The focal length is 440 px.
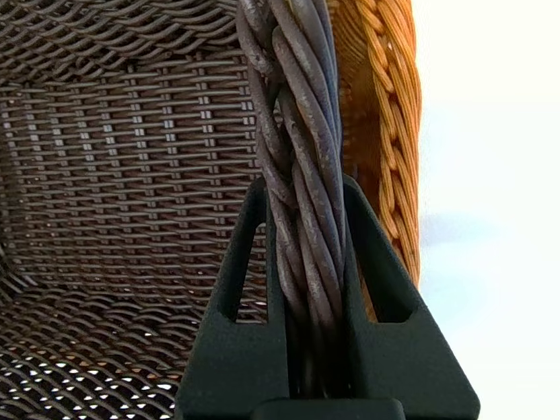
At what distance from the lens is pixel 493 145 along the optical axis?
257 mm

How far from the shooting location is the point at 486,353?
0.917ft

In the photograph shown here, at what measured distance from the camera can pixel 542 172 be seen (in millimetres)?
257

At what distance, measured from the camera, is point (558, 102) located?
9.83 inches

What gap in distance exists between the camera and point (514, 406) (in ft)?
0.93

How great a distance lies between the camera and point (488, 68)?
248 mm

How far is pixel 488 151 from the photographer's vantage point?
0.26 metres

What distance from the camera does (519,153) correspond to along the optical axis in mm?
257

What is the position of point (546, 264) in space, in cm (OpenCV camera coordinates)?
(15.6, 3.2, 26.6)

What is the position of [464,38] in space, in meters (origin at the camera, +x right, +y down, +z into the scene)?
(0.100, -0.094, 0.245)

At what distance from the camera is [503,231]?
0.870 feet
